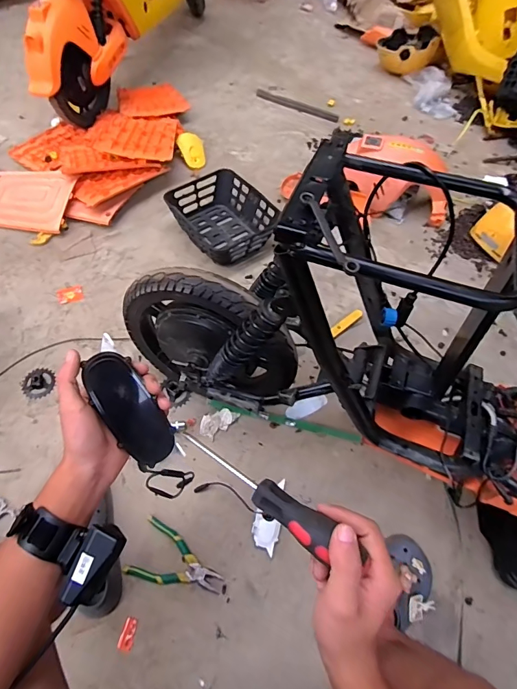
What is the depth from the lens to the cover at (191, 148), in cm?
153.3
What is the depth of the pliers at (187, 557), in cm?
81.1
